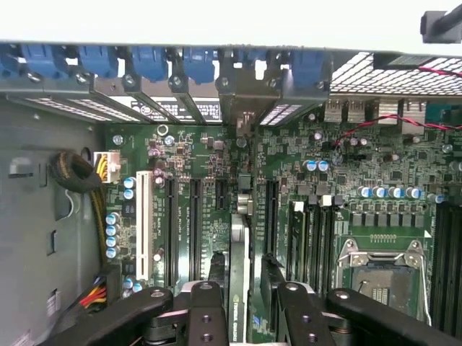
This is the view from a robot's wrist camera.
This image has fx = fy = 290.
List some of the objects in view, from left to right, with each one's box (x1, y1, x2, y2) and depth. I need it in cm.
- black cable bundle: [48, 279, 105, 337], 18.4 cm
- black cable bundle: [50, 151, 103, 193], 17.1 cm
- green computer motherboard: [106, 116, 462, 343], 23.0 cm
- red and black wire: [334, 115, 462, 147], 21.3 cm

